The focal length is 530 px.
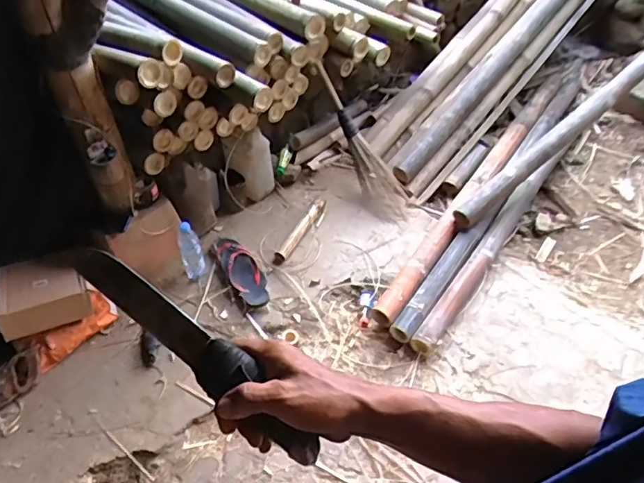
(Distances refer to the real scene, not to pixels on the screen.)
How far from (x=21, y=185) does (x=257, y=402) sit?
4.790ft

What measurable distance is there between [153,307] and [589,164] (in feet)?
7.118

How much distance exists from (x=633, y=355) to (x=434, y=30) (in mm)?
1296

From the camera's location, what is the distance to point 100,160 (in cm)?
144.5

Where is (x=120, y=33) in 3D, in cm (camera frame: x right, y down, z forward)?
(-53.4, -55.1, 137.3)

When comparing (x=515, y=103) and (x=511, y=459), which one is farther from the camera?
(x=515, y=103)

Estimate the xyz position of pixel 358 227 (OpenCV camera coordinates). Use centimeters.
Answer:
(12.8, -5.1, 192.6)

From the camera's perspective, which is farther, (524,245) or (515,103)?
(515,103)

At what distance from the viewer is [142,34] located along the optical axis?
4.543ft

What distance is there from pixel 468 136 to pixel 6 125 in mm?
1697

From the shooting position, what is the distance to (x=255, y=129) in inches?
69.97

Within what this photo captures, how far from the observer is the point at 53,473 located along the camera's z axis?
1361mm

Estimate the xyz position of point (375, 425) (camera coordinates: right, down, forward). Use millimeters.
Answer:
(42, 147, 429)

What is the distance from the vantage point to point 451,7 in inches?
102.70

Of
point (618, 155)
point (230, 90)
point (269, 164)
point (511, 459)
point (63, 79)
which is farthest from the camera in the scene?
point (618, 155)

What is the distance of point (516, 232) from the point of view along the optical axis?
6.389ft

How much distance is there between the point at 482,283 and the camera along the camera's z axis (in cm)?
176.0

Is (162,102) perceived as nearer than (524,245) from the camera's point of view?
Yes

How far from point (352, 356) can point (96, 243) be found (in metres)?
0.859

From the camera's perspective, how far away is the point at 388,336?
1626mm

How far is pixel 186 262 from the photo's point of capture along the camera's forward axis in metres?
1.712

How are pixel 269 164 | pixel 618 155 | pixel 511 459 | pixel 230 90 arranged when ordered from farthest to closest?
pixel 618 155, pixel 269 164, pixel 230 90, pixel 511 459

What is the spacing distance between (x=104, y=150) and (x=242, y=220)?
0.570 metres
